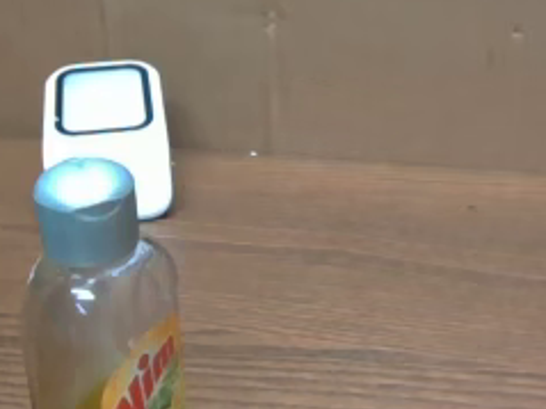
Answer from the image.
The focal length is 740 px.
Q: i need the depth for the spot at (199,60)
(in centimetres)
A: 63.5 centimetres
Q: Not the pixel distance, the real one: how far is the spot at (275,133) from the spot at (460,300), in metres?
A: 0.258 metres
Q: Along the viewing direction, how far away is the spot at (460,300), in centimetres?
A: 45.0 centimetres
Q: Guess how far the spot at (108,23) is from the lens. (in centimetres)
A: 64.0 centimetres
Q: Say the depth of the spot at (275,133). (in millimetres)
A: 649 millimetres
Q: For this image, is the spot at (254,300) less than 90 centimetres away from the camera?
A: yep
